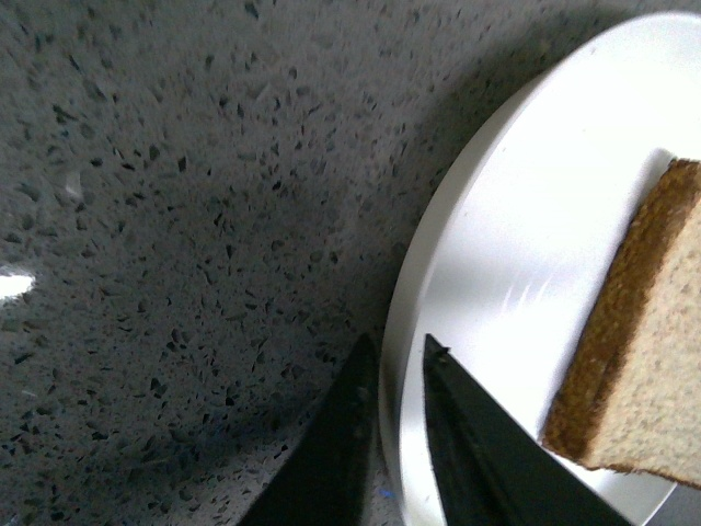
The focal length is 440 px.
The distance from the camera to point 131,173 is 7.5 cm.
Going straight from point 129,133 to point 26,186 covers 1.8 cm.
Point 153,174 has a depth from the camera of 7.6 cm.
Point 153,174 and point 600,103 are 11.9 cm apart.
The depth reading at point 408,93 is 10.0 cm.
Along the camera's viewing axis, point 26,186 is 6.8 cm out.
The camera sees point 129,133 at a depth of 7.3 cm.
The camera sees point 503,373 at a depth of 13.0 cm.
